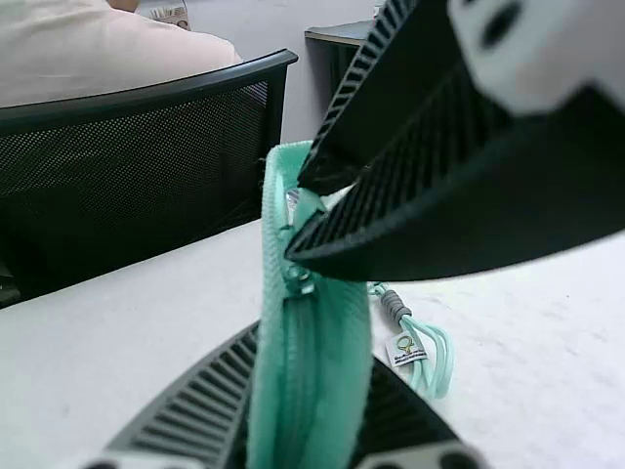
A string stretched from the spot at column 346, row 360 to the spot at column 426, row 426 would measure 1.9 cm.
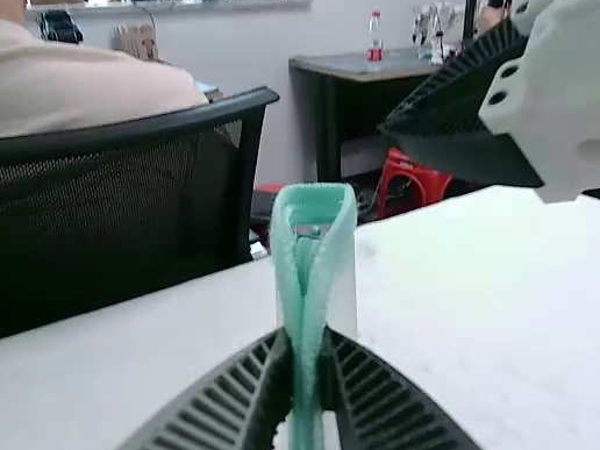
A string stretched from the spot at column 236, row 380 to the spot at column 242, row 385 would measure 0.2 cm.
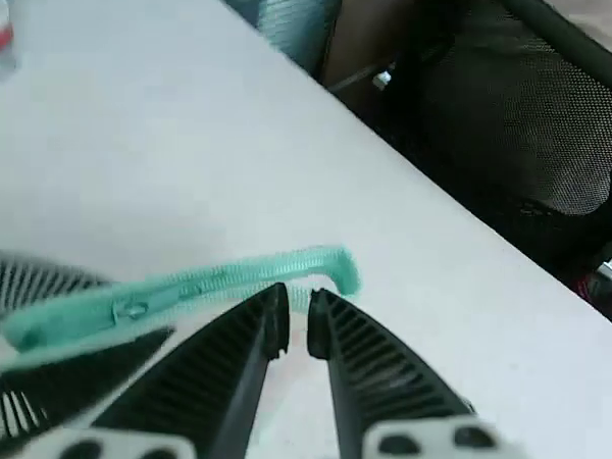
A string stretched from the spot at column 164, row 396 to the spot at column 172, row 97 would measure 44.6 cm.
